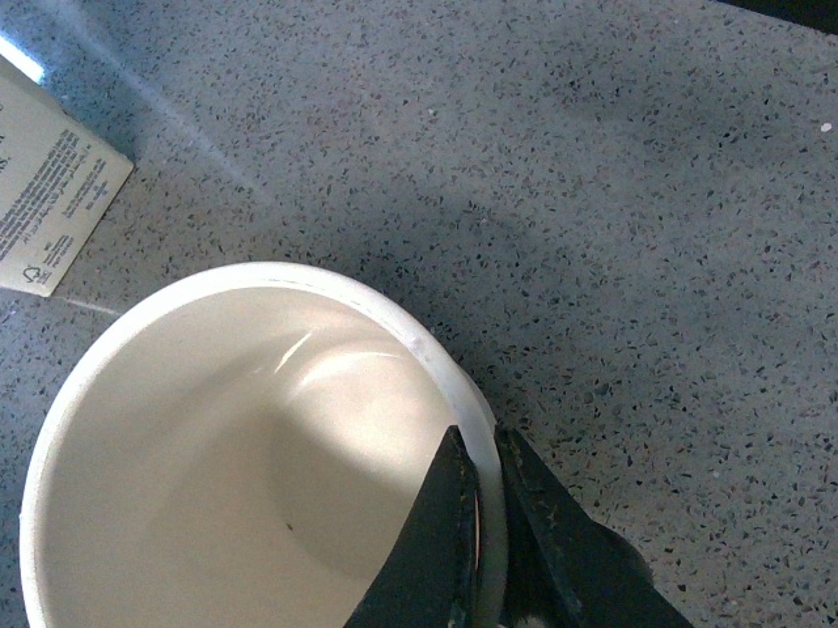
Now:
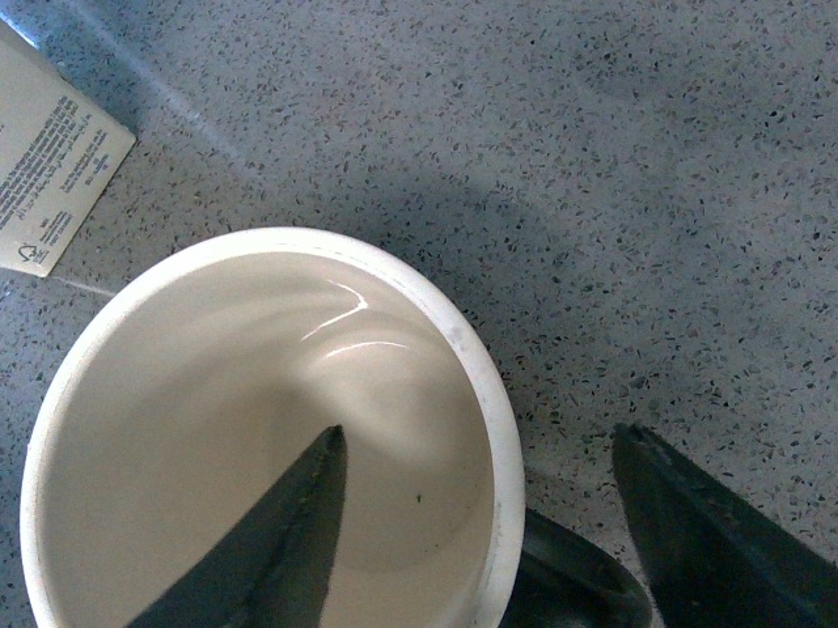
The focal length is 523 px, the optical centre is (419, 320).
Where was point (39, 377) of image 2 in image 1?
[42, 391]
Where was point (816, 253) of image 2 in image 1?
[767, 265]
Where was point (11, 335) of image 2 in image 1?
[16, 352]
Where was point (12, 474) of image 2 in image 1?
[15, 483]
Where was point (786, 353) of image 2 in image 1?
[740, 360]
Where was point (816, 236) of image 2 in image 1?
[767, 249]
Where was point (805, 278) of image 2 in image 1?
[758, 288]
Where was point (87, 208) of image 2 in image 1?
[87, 232]
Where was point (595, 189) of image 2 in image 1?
[560, 207]
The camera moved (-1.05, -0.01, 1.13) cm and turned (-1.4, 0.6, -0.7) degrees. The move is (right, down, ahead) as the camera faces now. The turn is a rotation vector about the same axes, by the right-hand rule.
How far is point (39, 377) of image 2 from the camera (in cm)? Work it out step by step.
Same point in image 1: (42, 391)
Lens distortion: small
Corrected for the turn = (42, 391) rotated by (1.4, -0.6, 0.7) degrees = (34, 374)
Parallax in x = 34 - 39 = -5 px, too small to triangulate
Estimated depth ≈ 21.3 cm
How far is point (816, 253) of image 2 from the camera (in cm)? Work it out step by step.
Same point in image 1: (767, 265)
Lens distortion: small
Corrected for the turn = (767, 265) rotated by (1.4, -0.6, 0.7) degrees = (761, 257)
Parallax in x = 761 - 816 = -55 px
Pixels from centre = 761 - 419 = 342 px
Depth = (focal length × move right - pixels from centre × move ahead) / parallax = (523 × (-1.05) - 342 × 1.13) / (-55) = (-549.15 - 386.46) / (-55) = -935.61 / (-55) = 17.0 cm
